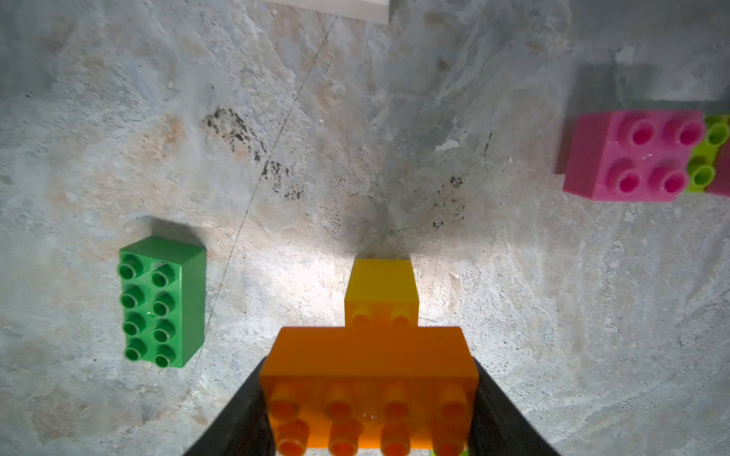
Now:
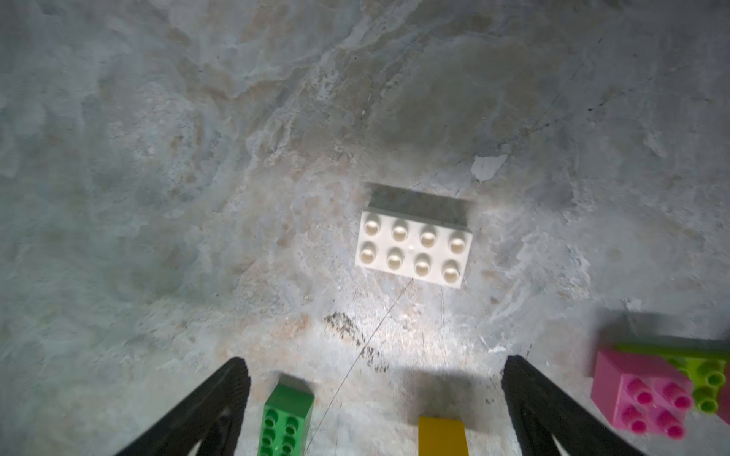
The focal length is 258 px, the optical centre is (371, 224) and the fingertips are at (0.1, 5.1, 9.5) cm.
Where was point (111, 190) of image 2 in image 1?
out of view
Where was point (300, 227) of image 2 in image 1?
out of view
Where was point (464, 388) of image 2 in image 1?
[406, 209]
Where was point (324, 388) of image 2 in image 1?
[219, 235]
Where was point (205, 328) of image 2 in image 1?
[23, 158]
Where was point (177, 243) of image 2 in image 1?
out of view
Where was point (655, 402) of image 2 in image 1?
[652, 147]
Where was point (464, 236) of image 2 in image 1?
out of view
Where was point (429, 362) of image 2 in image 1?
[357, 176]
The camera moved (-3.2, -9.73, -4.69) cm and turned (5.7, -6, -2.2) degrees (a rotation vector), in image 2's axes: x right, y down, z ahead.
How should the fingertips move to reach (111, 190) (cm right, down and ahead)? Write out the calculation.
In image 1: out of view, so can't triangulate
Depth by eye: about 18.4 cm
Right of the camera: about -18.7 cm
Down from the camera: about -2.3 cm
From the fingertips = (right, down, depth) - fingertips = (-18.7, -2.3, 18.4) - (0.1, 5.1, 9.5) = (-18.8, -7.4, 8.9) cm
Would closing now pinch that exact spot? no
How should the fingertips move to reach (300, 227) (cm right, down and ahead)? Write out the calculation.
In image 1: out of view, so can't triangulate
Depth by eye: about 16.9 cm
Right of the camera = (x - centre x) * depth / focal length = (300 - 371) * 16.9 / 258 = -4.7 cm
Down from the camera = (y - centre y) * depth / focal length = (227 - 224) * 16.9 / 258 = 0.2 cm
From the fingertips = (right, down, depth) - fingertips = (-4.7, 0.2, 16.9) - (0.1, 5.1, 9.5) = (-4.8, -4.9, 7.4) cm
Would closing now pinch that exact spot? no
